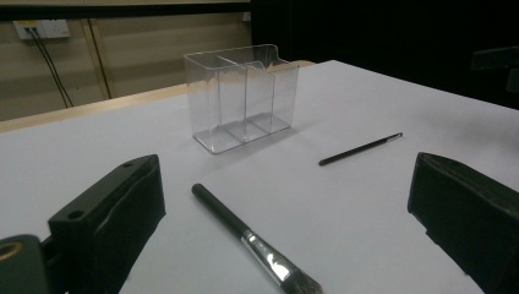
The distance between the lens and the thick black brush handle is 21.1 cm.
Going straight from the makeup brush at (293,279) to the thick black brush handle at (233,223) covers 6.3 cm.
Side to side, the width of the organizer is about 13.1 cm.
